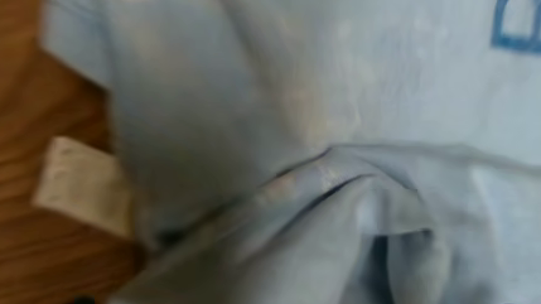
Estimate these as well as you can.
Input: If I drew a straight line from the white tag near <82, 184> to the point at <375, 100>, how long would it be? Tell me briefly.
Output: About 11.2 cm apart.
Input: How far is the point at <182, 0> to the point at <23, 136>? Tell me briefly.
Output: ~7.5 cm
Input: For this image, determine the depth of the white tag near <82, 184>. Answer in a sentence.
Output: The white tag near <82, 184> sits about 15.4 cm away.
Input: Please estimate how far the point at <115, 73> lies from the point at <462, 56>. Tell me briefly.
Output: Straight line: 12.6 cm.
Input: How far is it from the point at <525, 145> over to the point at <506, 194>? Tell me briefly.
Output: Around 2.1 cm, point to point.
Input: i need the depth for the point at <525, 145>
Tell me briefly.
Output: 15.4 cm, roughly.
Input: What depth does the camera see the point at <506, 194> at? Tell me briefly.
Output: 15.3 cm or so.
